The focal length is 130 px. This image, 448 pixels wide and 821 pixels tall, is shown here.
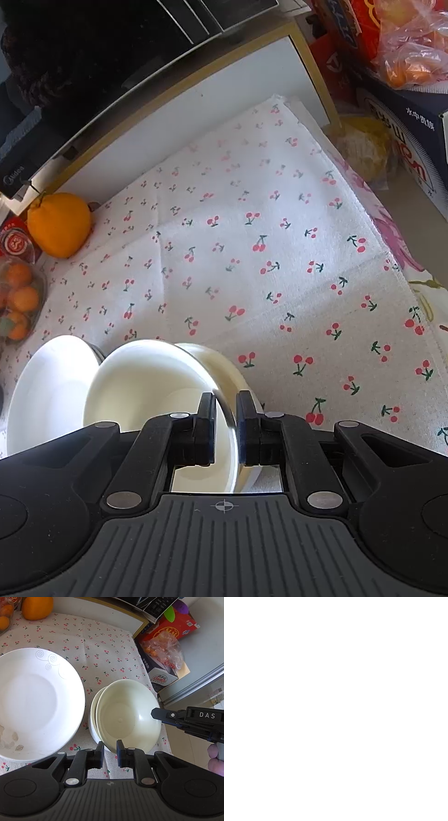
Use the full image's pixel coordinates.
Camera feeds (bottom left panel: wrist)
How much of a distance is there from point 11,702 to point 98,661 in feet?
0.694

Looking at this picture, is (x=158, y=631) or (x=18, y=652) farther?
(x=158, y=631)

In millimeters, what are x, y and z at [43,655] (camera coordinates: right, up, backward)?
(-110, 87, -173)

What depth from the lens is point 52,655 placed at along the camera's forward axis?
0.584 ft

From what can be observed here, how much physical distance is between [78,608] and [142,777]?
1.564ft

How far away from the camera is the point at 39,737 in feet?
0.503

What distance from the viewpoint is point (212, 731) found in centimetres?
12.4

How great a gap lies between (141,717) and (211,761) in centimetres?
13.0

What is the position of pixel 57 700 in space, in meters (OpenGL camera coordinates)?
(-0.085, 0.015, -0.190)

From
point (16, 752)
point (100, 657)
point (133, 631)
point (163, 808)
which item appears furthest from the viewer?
point (133, 631)

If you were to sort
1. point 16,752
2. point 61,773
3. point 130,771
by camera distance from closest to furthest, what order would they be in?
1. point 61,773
2. point 16,752
3. point 130,771

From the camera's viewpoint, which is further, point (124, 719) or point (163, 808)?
point (124, 719)

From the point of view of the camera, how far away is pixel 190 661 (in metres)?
0.630

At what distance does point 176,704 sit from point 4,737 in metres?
0.878

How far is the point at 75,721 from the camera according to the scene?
0.534 feet

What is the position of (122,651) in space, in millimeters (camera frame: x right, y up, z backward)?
(32, 174, -360)

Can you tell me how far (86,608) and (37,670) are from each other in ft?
1.059

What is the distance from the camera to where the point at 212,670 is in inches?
20.27

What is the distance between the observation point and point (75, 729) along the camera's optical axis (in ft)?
0.503

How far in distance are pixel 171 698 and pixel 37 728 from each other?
0.794m

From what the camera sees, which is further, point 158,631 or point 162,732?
point 158,631

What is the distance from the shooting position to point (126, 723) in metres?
0.195

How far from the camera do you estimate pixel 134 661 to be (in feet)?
1.185
